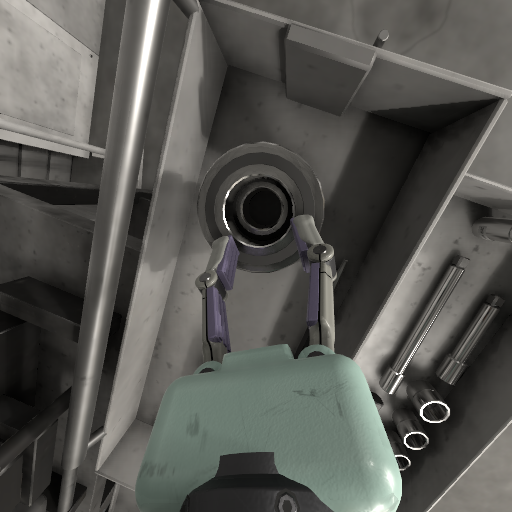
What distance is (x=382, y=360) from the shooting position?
0.329m

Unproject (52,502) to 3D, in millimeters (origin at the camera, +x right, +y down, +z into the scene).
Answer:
(-390, 473, 419)

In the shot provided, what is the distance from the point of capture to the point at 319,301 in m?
0.078

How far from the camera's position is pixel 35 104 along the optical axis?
2.610 feet

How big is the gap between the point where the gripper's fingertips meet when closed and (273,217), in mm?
115

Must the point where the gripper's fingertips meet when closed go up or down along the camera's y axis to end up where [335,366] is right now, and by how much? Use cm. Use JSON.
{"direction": "down", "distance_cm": 3.0}

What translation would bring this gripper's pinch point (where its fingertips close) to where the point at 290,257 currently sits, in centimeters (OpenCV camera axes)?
(2.0, 0.5, 2.6)

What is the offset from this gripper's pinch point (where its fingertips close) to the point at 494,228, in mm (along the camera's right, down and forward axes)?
(258, -27, 111)

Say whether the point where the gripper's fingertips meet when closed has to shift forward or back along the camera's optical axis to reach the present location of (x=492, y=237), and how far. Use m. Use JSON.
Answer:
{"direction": "forward", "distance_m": 0.116}

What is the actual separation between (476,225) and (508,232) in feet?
0.135

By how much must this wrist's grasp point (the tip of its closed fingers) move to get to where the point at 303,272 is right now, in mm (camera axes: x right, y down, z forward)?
(52, 23, 129)

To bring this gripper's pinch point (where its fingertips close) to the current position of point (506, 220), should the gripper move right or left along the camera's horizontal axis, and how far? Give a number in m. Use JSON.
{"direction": "right", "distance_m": 0.263}

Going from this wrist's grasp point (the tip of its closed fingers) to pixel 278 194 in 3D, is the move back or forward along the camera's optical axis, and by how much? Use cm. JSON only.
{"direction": "forward", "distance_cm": 4.1}

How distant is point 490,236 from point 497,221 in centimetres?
1.7

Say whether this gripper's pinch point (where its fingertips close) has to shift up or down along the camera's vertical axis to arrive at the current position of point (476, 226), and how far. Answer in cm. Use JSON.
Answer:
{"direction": "up", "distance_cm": 3.2}

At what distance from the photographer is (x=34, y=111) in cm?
80.0

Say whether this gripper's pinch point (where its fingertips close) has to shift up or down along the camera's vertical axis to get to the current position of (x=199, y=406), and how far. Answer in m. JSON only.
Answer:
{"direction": "down", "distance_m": 0.040}

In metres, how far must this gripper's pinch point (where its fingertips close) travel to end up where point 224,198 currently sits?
0.051

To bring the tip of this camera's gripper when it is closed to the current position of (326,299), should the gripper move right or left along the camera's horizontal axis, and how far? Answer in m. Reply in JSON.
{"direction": "right", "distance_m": 0.021}

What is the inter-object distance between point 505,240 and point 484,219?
0.126 ft
